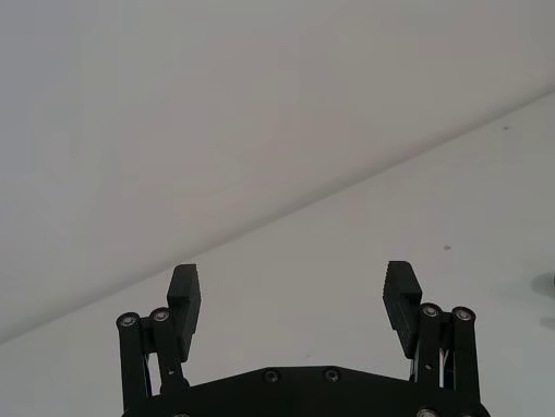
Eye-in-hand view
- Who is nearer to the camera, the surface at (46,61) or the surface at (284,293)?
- The surface at (46,61).
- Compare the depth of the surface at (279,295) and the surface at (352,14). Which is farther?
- The surface at (352,14).
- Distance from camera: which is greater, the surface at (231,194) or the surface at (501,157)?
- The surface at (501,157).
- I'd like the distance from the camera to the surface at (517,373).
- About 26.5 cm.
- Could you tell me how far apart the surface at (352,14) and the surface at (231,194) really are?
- About 21.7 cm.
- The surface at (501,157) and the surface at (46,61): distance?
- About 47.9 cm.
